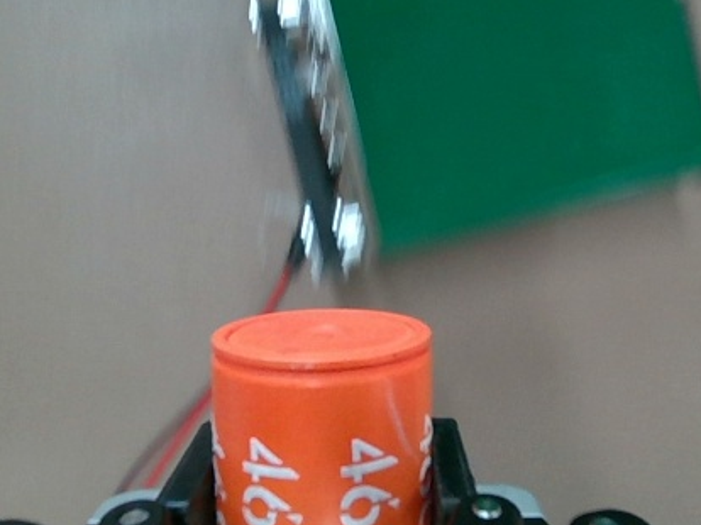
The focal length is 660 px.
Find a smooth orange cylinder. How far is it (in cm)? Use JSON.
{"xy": [322, 393], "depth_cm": 11.2}
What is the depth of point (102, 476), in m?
0.302
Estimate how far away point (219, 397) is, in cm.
12.1
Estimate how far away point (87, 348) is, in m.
0.304
